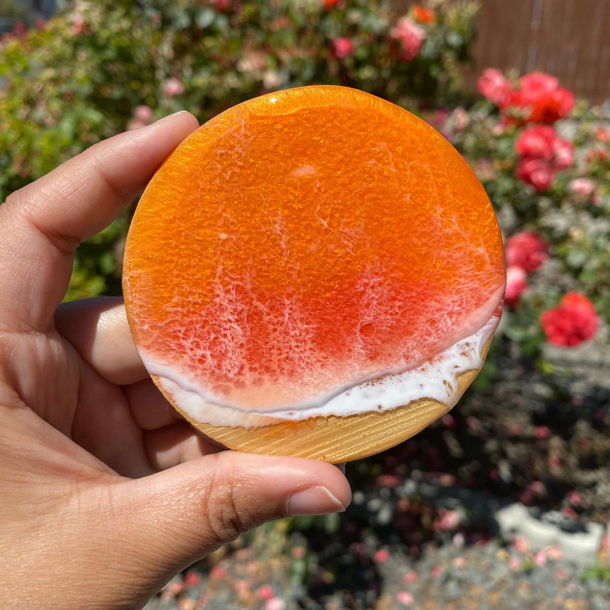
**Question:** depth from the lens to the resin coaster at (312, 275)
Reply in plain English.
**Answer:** 187 millimetres.

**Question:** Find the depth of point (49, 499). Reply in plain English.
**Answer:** Estimated at 175 millimetres.

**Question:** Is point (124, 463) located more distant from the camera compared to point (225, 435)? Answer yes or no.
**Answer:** Yes

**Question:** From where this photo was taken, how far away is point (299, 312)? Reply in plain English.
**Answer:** Maybe 189 millimetres.

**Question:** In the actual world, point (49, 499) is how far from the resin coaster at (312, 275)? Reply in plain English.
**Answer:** I get 86 millimetres.

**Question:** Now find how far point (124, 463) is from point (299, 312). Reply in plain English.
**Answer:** Looks like 90 millimetres.

